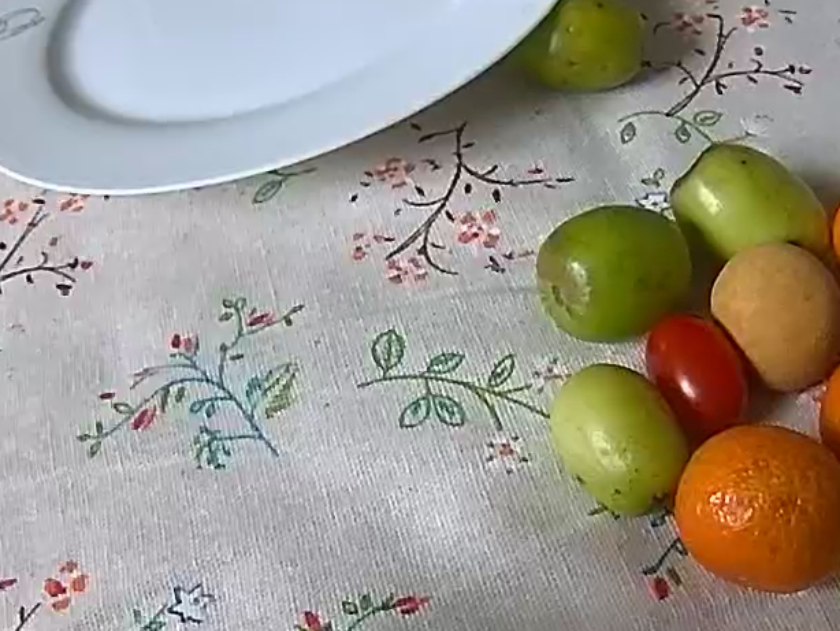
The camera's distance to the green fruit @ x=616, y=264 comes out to twenty-one centimetres.
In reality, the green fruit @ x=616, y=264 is three centimetres wide.
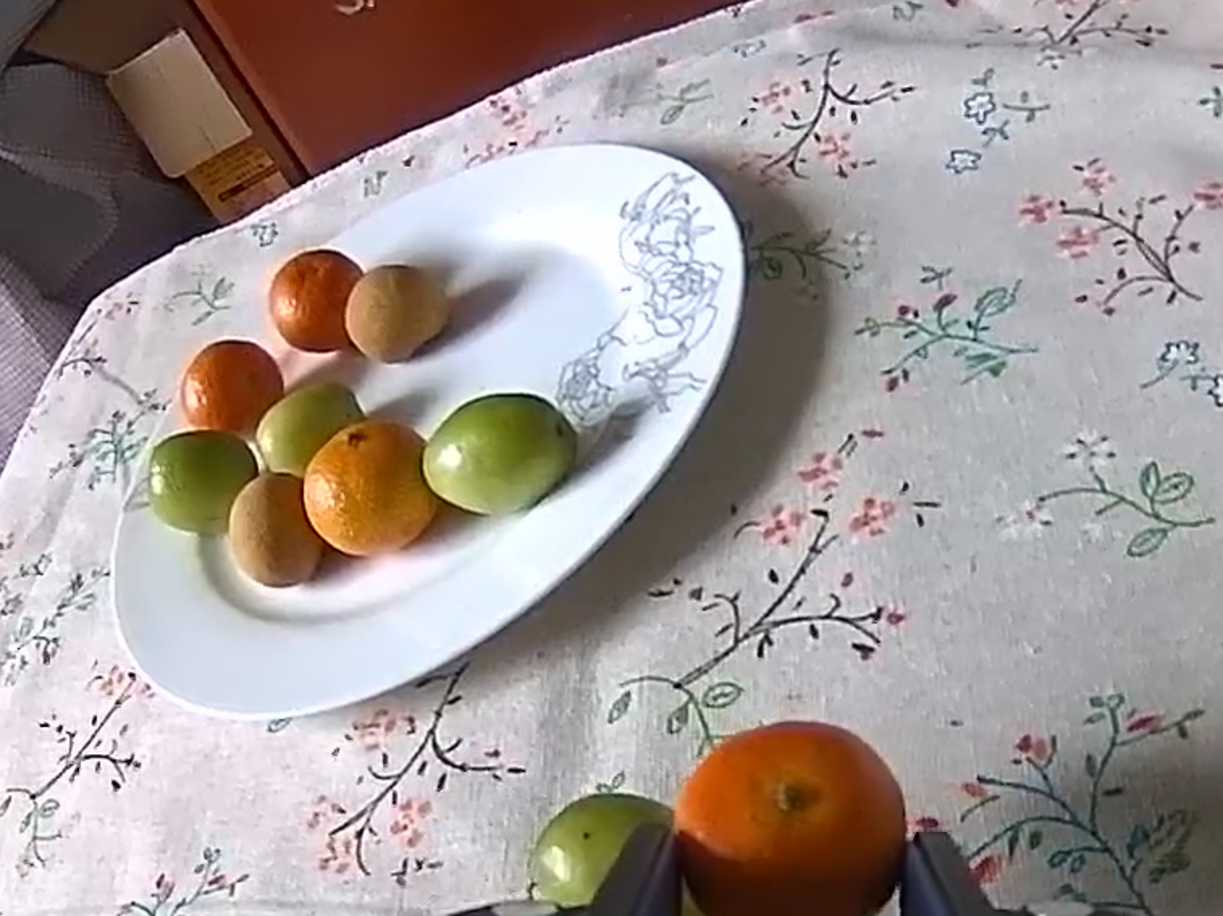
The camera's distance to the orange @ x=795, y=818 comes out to fourteen centimetres.
